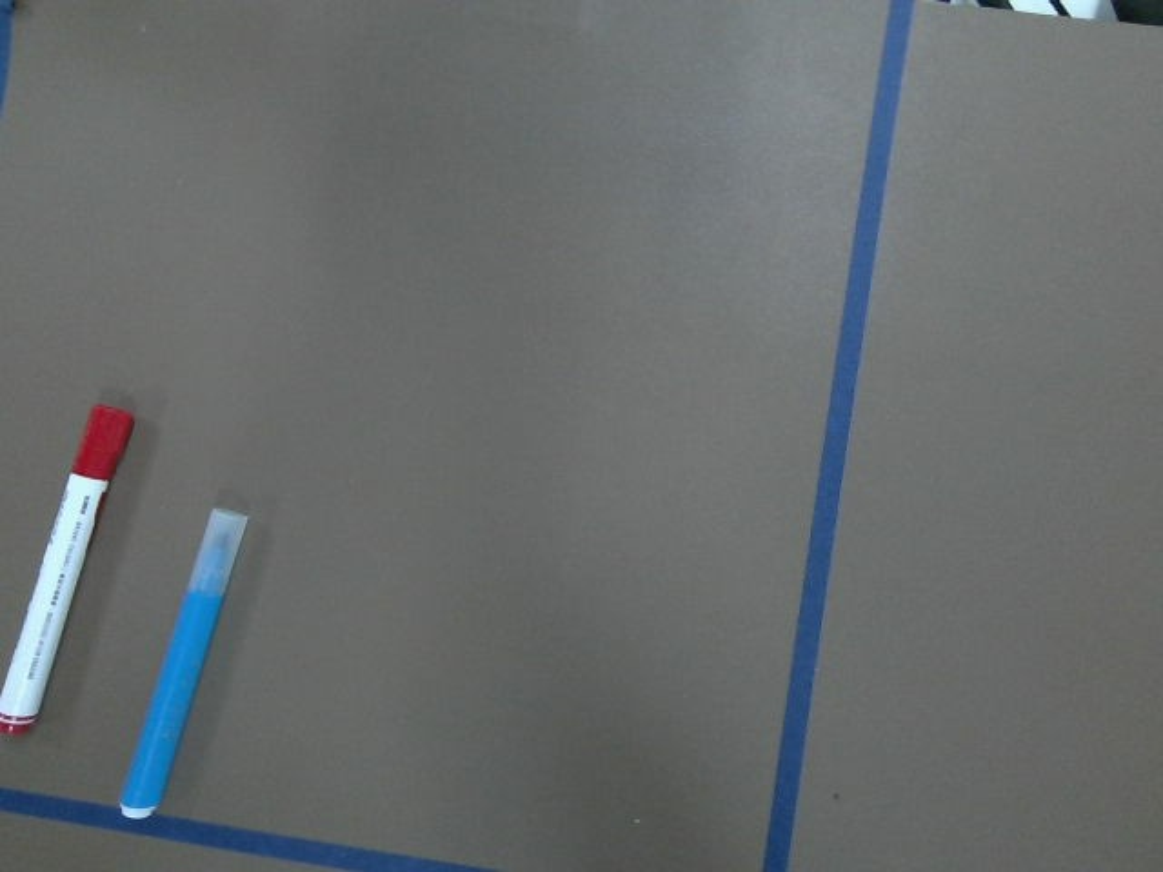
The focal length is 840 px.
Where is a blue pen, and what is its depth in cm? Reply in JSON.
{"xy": [175, 689], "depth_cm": 35.2}
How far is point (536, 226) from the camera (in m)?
0.371
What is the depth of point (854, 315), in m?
0.363
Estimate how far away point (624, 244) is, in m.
0.369
